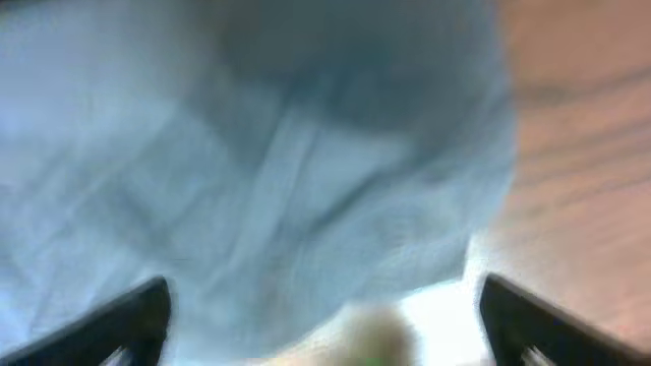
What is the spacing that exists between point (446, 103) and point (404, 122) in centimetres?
2.0

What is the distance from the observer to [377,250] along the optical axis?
0.181 meters

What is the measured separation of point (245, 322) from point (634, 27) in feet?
0.797

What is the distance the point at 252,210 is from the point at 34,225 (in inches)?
5.32

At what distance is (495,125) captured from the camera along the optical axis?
0.501 ft

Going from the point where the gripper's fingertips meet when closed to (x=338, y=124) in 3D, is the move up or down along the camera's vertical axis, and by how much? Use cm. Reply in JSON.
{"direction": "up", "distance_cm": 6.2}

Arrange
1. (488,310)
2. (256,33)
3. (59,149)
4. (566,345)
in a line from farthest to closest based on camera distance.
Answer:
(59,149) > (256,33) > (488,310) > (566,345)

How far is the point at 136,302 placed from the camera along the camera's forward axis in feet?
0.249

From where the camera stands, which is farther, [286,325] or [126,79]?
[286,325]

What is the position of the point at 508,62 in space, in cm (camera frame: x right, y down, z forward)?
(8.1, -5.2, 14.3)

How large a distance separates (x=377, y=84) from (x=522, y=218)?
0.100 metres

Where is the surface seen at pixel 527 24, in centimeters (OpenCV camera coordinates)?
(8.6, -6.6, 13.7)

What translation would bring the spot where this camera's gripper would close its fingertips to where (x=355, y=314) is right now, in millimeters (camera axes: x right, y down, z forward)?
(20, 45, 102)

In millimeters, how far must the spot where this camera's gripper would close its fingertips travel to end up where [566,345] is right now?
57

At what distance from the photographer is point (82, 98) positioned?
0.540 feet

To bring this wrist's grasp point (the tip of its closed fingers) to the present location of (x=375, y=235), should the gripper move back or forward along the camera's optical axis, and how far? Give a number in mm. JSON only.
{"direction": "forward", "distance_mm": 83}

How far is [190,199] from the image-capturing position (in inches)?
7.07

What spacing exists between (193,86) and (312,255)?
10.7 centimetres

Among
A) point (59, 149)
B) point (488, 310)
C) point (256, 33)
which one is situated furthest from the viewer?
point (59, 149)

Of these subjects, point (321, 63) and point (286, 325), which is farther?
point (286, 325)

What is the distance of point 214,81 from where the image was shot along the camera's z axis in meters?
0.157

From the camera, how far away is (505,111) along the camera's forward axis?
5.91 inches

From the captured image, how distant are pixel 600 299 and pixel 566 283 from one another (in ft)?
0.073

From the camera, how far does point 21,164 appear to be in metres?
0.181

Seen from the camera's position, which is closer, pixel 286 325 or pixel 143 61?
pixel 143 61

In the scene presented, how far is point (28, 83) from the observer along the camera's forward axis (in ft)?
0.539

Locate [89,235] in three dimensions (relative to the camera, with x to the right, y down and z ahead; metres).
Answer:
(-0.138, 0.032, 0.193)
